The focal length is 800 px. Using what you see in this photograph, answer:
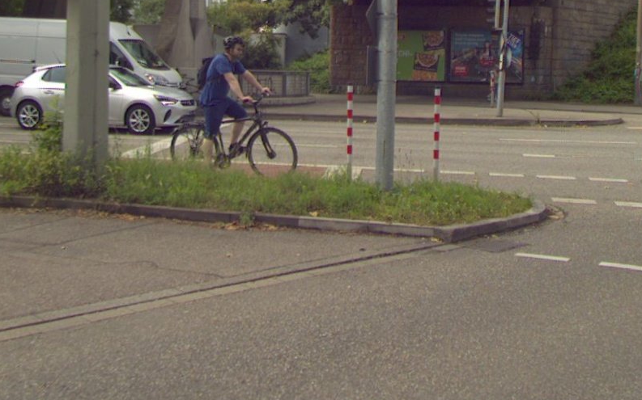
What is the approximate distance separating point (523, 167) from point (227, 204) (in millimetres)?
6071

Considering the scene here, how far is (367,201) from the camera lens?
8.08 metres

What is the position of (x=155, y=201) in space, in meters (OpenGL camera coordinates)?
(-1.64, -0.01, -8.03)

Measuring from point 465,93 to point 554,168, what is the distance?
96.5 feet

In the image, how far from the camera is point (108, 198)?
801 centimetres

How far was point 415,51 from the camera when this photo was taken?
135ft

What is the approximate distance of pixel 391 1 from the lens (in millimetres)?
42429

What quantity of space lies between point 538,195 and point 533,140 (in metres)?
7.51

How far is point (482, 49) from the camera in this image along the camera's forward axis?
40529mm

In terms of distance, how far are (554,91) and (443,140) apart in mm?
25622

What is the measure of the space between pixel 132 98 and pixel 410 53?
1065 inches

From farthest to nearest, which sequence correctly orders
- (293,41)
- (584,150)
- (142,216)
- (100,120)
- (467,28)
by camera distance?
(293,41)
(467,28)
(100,120)
(584,150)
(142,216)

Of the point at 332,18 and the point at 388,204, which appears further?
the point at 332,18

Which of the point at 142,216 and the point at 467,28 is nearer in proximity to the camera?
the point at 142,216

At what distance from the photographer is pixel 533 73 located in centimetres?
4035

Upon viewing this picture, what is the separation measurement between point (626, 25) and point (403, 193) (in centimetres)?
3962

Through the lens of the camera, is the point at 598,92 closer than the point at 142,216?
No

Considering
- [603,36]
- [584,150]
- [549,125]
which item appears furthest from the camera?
[603,36]

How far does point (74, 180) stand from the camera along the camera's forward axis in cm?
828

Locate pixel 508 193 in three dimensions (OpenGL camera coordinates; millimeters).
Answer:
(2252, 91, -9792)

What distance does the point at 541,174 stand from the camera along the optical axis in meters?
11.7

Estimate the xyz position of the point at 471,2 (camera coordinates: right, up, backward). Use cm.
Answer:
(797, 997, -4163)

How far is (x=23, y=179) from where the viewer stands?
8264 mm
